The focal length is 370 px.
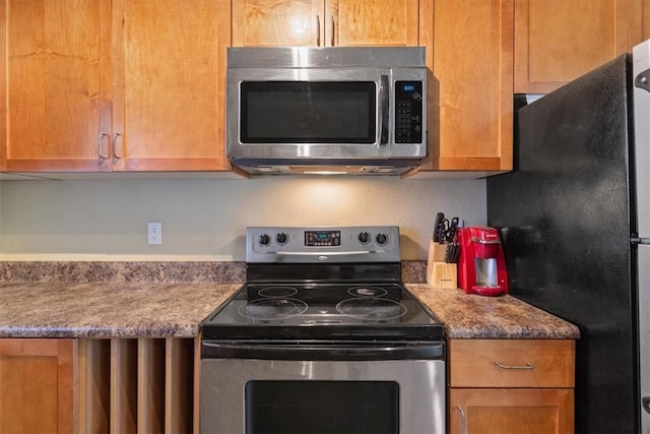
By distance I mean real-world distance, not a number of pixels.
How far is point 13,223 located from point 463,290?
7.02 feet

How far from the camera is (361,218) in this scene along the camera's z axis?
5.93 feet

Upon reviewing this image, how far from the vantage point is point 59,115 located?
57.9 inches

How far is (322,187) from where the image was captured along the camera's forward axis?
181 cm

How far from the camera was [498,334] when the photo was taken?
44.9 inches

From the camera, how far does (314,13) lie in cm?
144

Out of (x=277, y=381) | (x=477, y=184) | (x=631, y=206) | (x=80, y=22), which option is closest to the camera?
(x=631, y=206)

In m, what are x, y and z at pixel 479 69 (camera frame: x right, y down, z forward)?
(0.59, -0.56, 1.43)

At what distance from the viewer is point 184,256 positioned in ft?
5.95

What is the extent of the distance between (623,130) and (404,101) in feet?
2.14

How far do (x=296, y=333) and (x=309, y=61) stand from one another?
3.14ft

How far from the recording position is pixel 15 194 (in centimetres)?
182

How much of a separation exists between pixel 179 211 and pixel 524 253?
1537mm

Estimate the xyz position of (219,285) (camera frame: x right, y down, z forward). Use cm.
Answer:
(-49, 32, 175)

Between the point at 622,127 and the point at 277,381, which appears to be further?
the point at 277,381

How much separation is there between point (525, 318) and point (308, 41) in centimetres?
126

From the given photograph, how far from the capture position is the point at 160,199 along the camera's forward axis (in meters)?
1.82

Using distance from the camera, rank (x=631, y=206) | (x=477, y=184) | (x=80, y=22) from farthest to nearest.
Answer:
(x=477, y=184) → (x=80, y=22) → (x=631, y=206)

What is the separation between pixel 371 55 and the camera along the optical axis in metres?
1.37

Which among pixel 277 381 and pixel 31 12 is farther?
pixel 31 12

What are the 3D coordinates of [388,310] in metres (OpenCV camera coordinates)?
(0.23, 0.34, 1.35)

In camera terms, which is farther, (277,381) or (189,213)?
(189,213)

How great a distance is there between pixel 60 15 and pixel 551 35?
191cm
